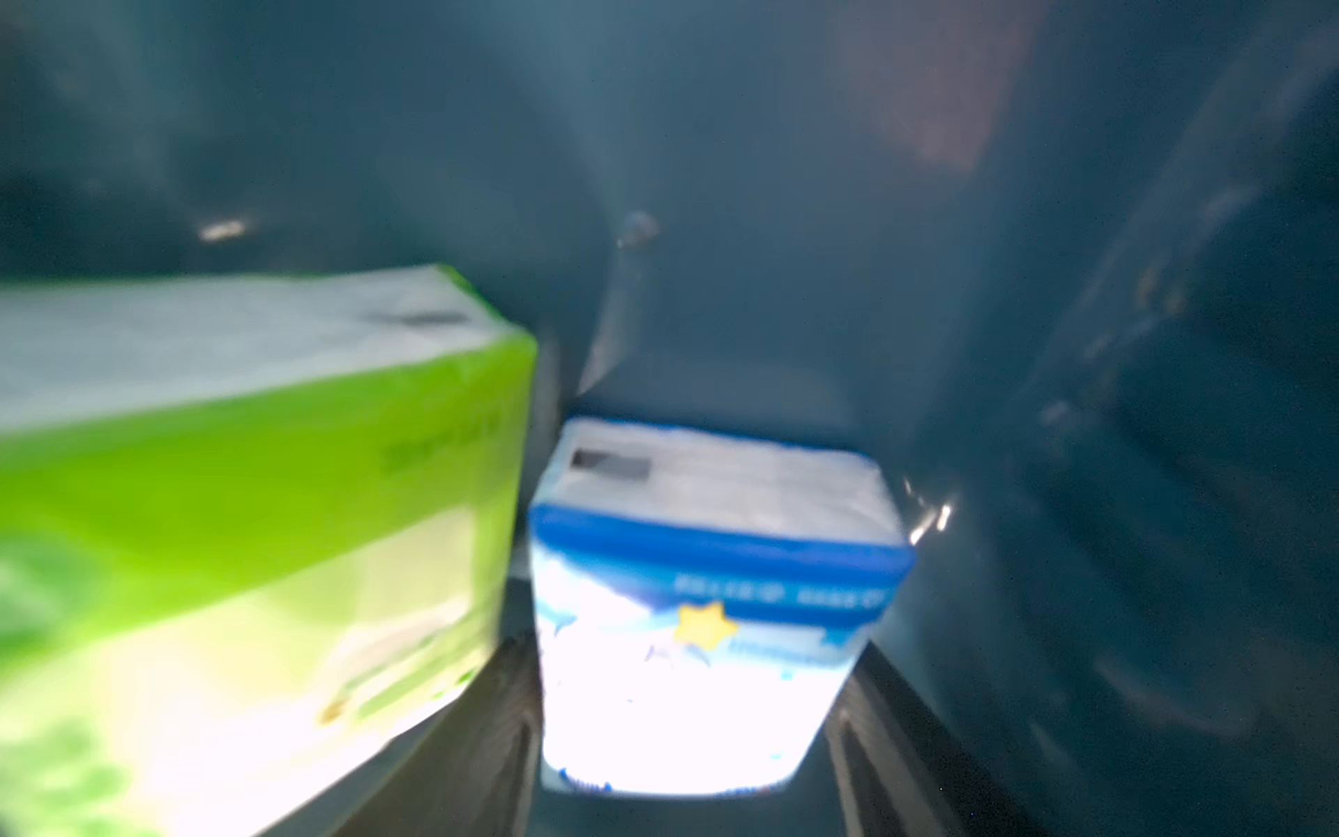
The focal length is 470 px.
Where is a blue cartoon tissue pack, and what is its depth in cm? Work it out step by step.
Location: (690, 553)
Endpoints: (535, 601), (872, 624)
Apparent size = √((872 − 535)² + (624 − 601)²) = 338 px
True size ≈ 4.8 cm
Distance from the camera = focal length × true size / apparent size = 470 × 4.8 / 338 = 6.7 cm
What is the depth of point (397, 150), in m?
0.06
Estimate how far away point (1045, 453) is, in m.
0.08
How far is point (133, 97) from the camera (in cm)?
6.0
